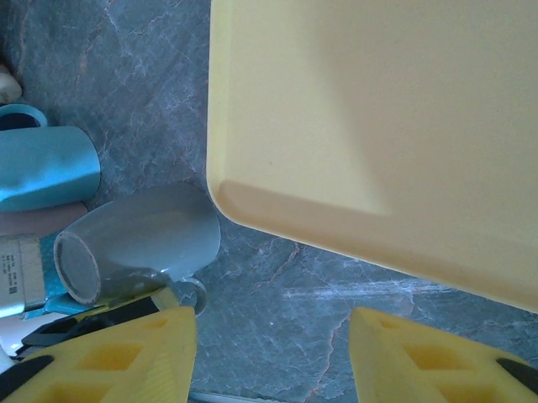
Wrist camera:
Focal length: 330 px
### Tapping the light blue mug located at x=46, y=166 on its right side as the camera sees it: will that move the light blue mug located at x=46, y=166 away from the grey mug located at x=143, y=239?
yes

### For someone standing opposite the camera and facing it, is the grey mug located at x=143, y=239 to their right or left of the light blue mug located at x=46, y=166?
left

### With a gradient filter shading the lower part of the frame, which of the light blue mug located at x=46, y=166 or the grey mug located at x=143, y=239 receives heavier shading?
the grey mug

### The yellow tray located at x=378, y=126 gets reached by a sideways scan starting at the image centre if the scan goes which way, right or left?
right

